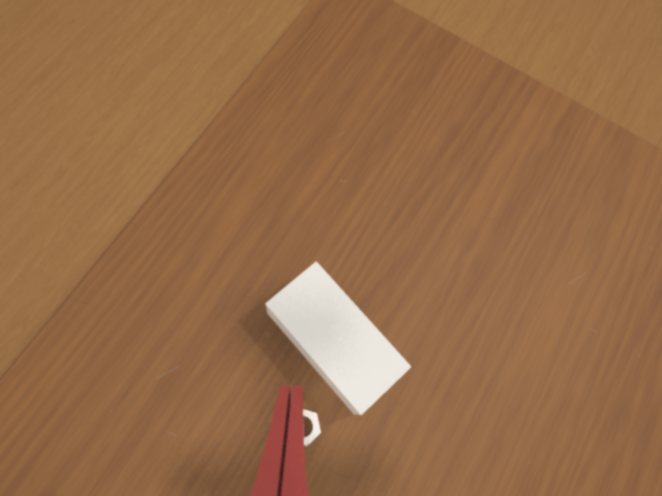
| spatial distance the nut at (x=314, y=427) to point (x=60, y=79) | 107.5 cm |
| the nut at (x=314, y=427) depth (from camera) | 30.7 cm |
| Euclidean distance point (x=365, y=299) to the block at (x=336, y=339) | 5.1 cm |
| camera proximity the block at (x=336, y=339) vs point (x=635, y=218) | The block at (x=336, y=339) |
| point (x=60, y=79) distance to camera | 108.4 cm |
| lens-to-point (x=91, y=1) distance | 115.1 cm |
